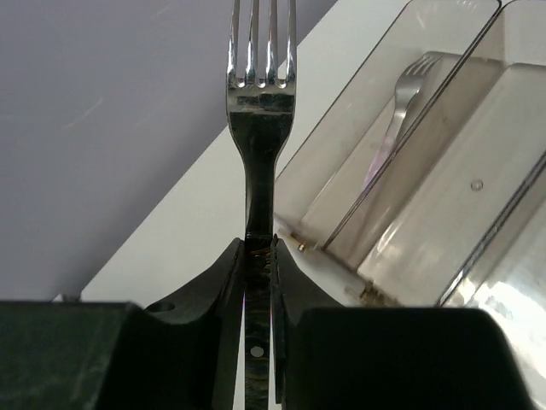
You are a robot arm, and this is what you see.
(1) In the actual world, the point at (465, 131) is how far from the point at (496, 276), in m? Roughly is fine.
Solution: Roughly 0.12 meters
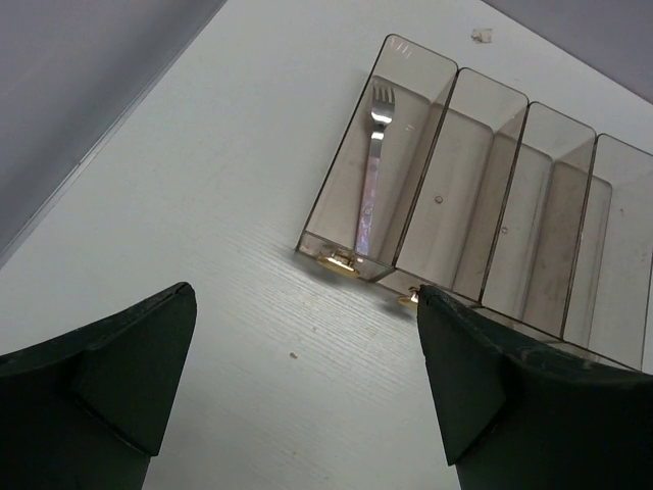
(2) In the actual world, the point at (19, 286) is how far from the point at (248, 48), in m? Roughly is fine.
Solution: Roughly 0.32 meters
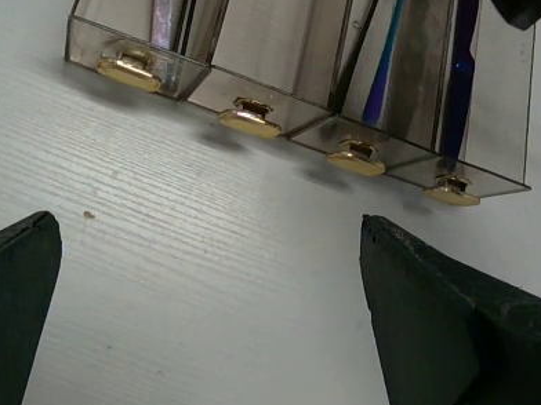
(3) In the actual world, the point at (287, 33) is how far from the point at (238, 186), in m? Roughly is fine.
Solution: Roughly 0.12 meters
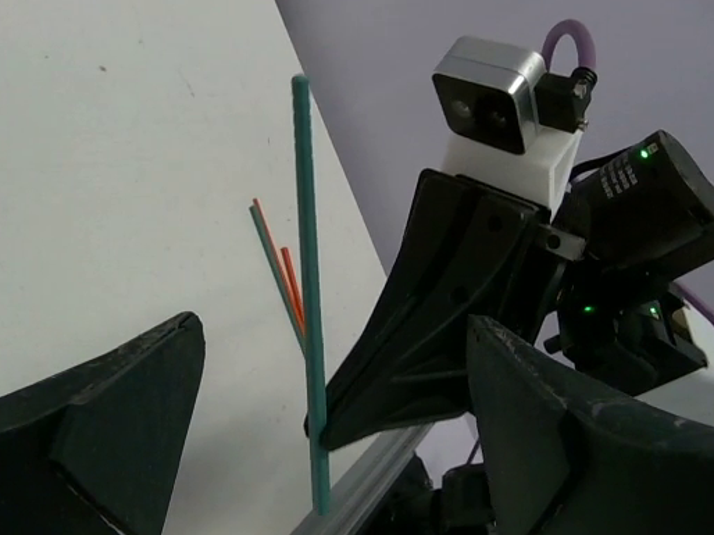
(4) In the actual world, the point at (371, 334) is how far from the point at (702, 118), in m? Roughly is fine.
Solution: Roughly 0.66 meters
